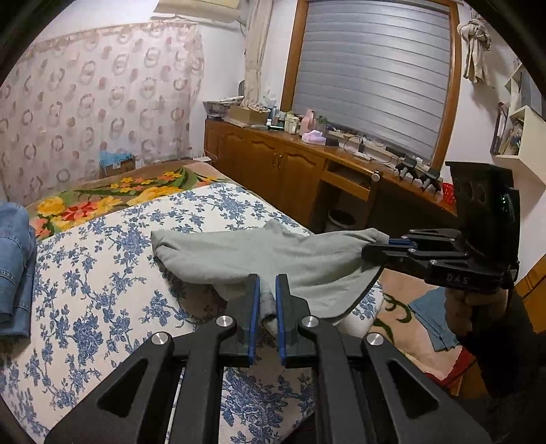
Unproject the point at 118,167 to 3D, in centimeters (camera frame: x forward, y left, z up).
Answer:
(138.4, 122.8, 51.4)

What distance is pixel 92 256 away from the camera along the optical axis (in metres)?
0.26

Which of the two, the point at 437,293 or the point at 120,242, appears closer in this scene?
the point at 120,242

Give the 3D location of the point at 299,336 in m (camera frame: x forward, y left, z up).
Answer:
(0.074, -0.012, -0.041)

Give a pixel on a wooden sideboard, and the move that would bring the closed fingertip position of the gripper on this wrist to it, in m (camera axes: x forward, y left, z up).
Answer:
(273, 164), offset (1.429, -0.047, 0.533)

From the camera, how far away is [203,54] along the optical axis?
1490mm

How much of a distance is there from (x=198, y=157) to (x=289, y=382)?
2.29 m

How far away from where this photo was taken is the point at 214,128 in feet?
6.26

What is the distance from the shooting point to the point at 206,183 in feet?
3.86

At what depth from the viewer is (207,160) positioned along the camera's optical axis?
2.05 meters

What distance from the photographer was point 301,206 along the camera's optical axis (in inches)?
59.70

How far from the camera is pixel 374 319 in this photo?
0.26 metres

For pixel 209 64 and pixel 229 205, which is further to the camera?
pixel 209 64

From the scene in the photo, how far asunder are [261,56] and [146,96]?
1.18m

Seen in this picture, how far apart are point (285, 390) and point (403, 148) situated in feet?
5.25

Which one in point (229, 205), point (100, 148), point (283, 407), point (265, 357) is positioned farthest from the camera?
point (100, 148)

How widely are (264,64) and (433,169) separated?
1.81 meters

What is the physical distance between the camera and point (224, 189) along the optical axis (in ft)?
1.69
